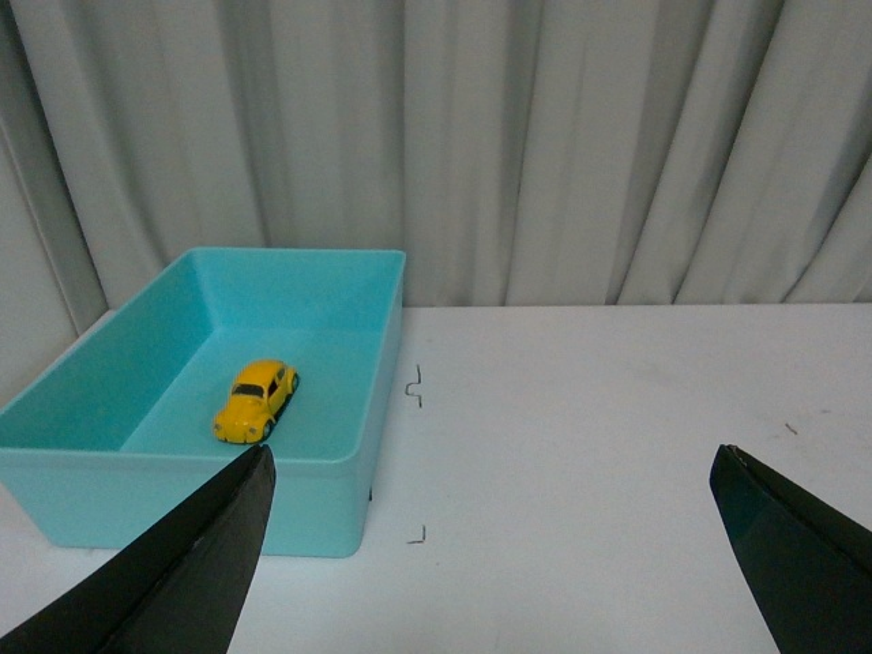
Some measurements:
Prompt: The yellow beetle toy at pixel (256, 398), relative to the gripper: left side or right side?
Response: left

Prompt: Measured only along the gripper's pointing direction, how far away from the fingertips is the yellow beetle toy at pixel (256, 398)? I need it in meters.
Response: roughly 0.282 m

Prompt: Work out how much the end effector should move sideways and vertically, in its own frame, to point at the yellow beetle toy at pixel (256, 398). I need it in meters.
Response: 0.154 m to the left, 0.198 m down

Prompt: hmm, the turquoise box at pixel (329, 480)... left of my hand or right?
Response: left

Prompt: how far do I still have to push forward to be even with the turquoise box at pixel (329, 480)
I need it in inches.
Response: roughly 6.2 in

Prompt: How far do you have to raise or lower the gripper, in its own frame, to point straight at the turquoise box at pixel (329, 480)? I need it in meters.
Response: 0.166 m down

